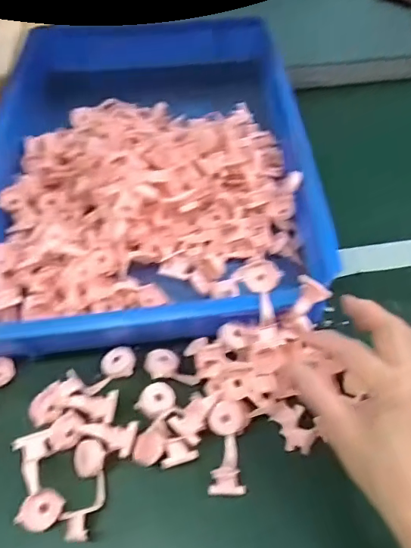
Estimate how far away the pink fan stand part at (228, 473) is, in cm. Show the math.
Edges: (228, 399), (228, 496)
Real size ~ 8.3 cm
Size in the image = 496 - 399 = 97 px
Focal length ~ 480 px
Distance from the camera = focal length * real size / size in the image = 480 * 8.3 / 97 = 41.1 cm
